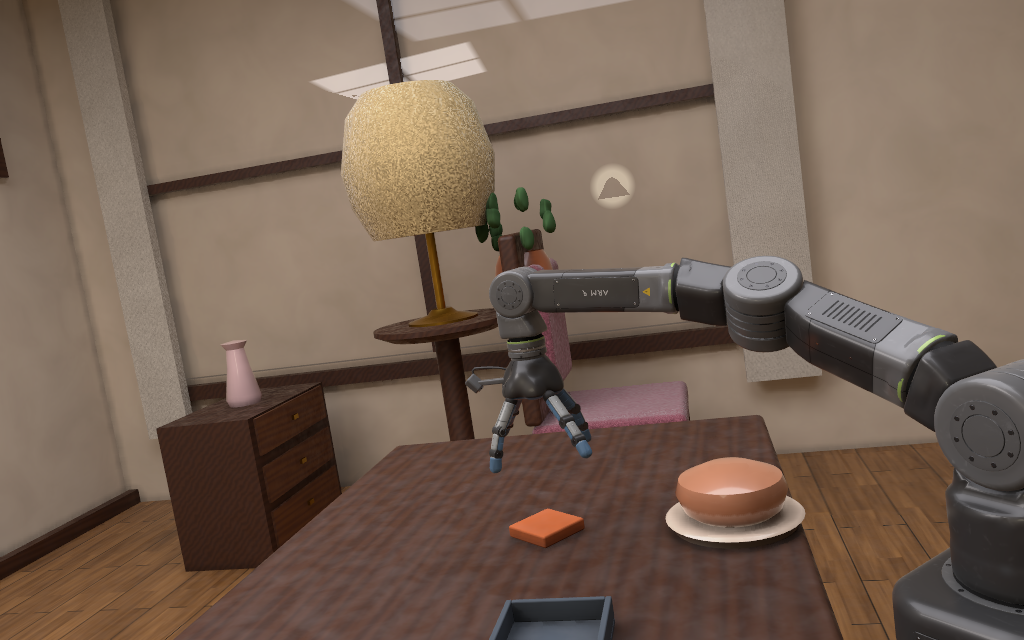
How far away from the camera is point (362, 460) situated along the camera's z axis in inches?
169.97

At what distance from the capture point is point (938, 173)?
3.51 metres

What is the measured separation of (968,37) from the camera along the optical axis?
3408 millimetres

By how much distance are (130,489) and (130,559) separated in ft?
3.45

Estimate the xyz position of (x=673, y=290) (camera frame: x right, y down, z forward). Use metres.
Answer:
(0.223, -0.041, 1.091)

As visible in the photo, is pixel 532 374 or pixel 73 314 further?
pixel 73 314

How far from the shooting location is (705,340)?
3774 mm

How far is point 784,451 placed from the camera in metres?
3.83

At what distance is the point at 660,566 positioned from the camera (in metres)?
1.12

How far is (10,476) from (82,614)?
1.13 metres

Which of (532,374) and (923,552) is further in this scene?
(923,552)

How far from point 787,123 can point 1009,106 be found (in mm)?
936

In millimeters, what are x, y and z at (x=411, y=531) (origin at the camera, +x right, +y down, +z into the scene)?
(-178, 374, 1397)

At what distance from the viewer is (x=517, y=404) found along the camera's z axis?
1279 millimetres

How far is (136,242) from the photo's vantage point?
4.26m

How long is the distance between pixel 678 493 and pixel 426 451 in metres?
0.83

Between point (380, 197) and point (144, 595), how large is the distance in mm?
1947

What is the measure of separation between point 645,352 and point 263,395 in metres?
1.87

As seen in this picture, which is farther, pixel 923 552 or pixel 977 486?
pixel 923 552

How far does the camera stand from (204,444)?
3351mm

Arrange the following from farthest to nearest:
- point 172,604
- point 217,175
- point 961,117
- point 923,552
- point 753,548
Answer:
1. point 217,175
2. point 961,117
3. point 172,604
4. point 923,552
5. point 753,548

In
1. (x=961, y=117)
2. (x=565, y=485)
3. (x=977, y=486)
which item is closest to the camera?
(x=977, y=486)

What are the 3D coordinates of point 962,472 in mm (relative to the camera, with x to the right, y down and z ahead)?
(462, 156, 811)
